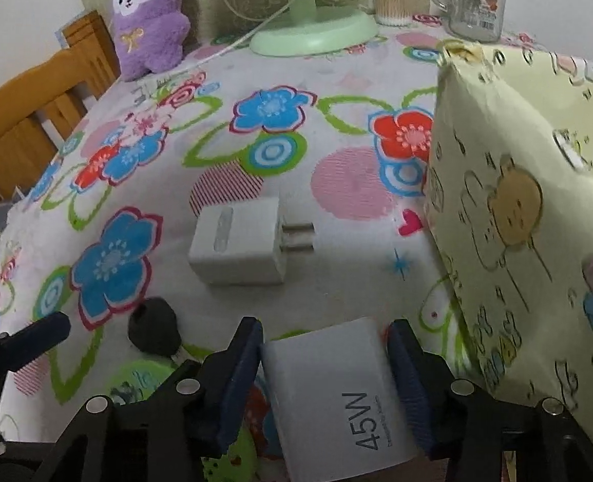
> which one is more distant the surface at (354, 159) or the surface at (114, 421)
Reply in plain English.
From the camera's viewpoint, the farther of the surface at (354, 159) and the surface at (114, 421) is the surface at (354, 159).
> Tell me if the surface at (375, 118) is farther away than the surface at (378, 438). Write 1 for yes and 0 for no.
1
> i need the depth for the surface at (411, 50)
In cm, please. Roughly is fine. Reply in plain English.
From the look of it, the surface at (411, 50) is 30 cm from the camera.
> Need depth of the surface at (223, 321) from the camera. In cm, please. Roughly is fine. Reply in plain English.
In this image, the depth of the surface at (223, 321) is roughly 15 cm.
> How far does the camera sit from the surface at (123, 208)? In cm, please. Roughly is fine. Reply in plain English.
The distance between the camera and the surface at (123, 208) comes out to 22 cm.
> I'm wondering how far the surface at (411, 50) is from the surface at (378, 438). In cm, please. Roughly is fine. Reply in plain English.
The direct distance between the surface at (378, 438) and the surface at (411, 50) works out to 37 cm.
